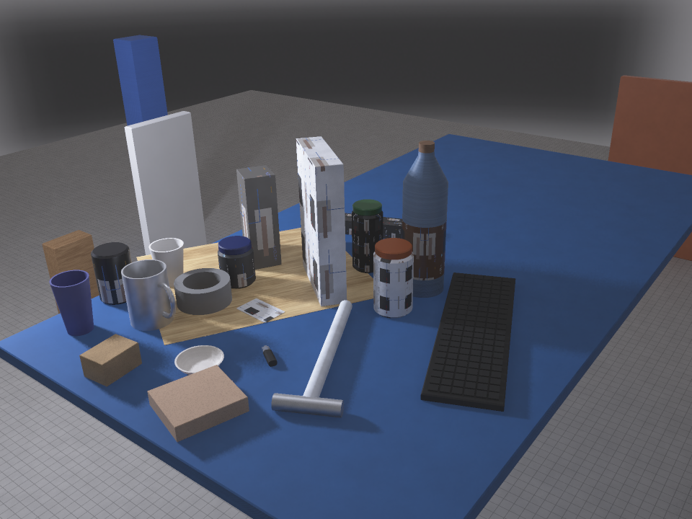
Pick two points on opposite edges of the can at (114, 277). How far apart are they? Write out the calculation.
Real size ≈ 12.4 cm
Endpoints: (108, 243), (120, 303)
Size in pixels = √((120 - 108)² + (303 - 243)²) = 61 px
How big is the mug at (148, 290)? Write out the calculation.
Real size ≈ 13.8 cm
Endpoints: (143, 260), (156, 330)
Size in pixels = √((156 - 143)² + (330 - 260)²) = 71 px
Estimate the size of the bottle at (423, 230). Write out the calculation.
Real size ≈ 31.7 cm
Endpoints: (421, 297), (427, 141)
Size in pixels = √((427 - 421)² + (297 - 141)²) = 156 px
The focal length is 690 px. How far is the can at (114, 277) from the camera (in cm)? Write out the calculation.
Distance = focal length · real size / size in pixels = 690 · 12.4 / 61 = 140.3 cm
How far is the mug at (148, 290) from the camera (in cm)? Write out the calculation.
Distance = focal length · real size / size in pixels = 690 · 13.8 / 71 = 134.1 cm
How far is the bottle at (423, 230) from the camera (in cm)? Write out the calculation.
Distance = focal length · real size / size in pixels = 690 · 31.7 / 156 = 140.2 cm
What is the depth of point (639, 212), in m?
1.776
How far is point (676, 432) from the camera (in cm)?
238.2
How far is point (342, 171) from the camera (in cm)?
126.0
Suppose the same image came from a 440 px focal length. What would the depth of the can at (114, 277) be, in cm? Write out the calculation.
Distance = focal length · real size / size in pixels = 440 · 12.4 / 61 = 89.4 cm
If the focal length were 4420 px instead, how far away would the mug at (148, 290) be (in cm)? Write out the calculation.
Distance = focal length · real size / size in pixels = 4420 · 13.8 / 71 = 859.1 cm
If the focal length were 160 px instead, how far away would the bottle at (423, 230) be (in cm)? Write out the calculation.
Distance = focal length · real size / size in pixels = 160 · 31.7 / 156 = 32.5 cm
